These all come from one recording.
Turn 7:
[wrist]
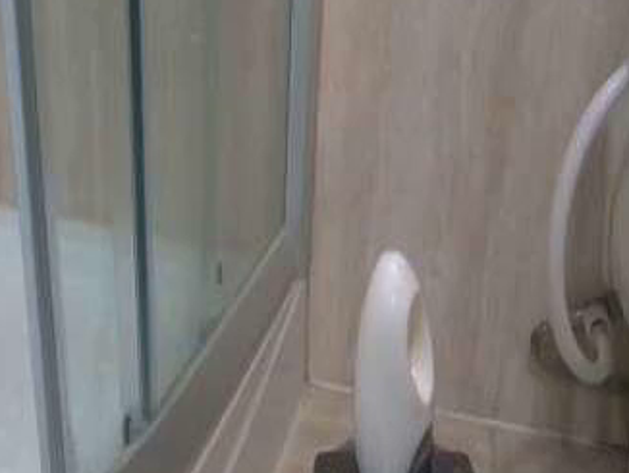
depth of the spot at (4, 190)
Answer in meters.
0.907
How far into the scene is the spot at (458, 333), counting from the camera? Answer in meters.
0.777
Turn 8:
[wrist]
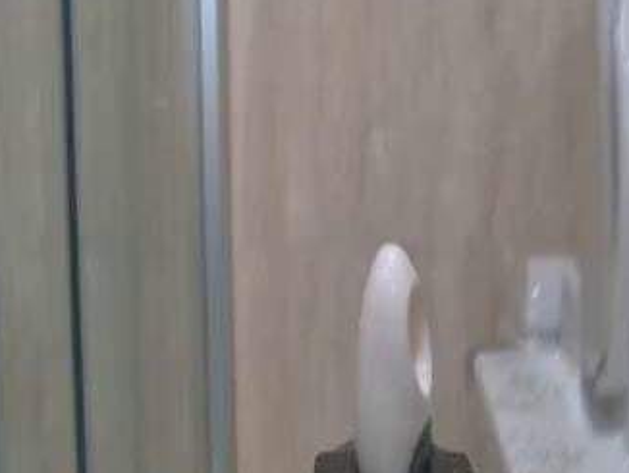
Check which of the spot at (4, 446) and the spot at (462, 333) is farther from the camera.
spot at (462, 333)
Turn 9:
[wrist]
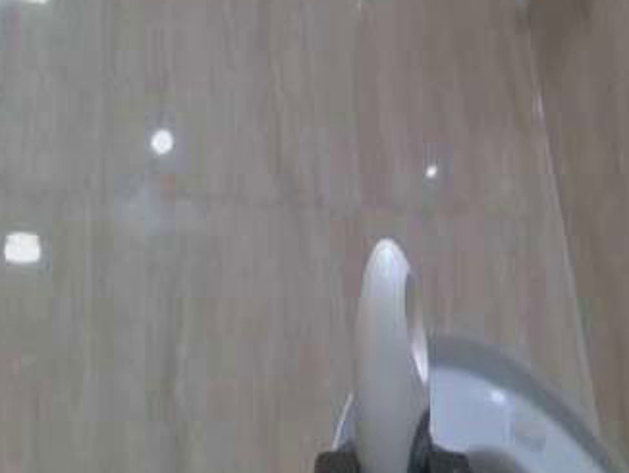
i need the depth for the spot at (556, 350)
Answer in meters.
1.023
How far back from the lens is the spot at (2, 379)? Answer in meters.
0.720
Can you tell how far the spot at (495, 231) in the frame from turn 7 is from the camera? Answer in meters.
0.749
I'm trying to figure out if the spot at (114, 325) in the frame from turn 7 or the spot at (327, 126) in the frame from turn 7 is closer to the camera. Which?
spot at (114, 325) in the frame from turn 7
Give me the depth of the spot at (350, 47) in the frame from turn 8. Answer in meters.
0.844
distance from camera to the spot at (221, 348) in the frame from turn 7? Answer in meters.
0.605
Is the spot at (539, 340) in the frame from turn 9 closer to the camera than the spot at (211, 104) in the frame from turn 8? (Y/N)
N
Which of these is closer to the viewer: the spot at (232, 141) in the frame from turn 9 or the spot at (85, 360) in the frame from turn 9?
spot at (85, 360) in the frame from turn 9
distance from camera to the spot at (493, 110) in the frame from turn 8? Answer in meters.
0.822
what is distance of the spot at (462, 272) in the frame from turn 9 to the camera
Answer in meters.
1.008
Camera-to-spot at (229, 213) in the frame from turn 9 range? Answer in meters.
0.879
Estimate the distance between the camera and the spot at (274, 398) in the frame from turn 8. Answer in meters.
0.826
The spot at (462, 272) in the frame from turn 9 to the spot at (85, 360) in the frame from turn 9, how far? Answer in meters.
0.574
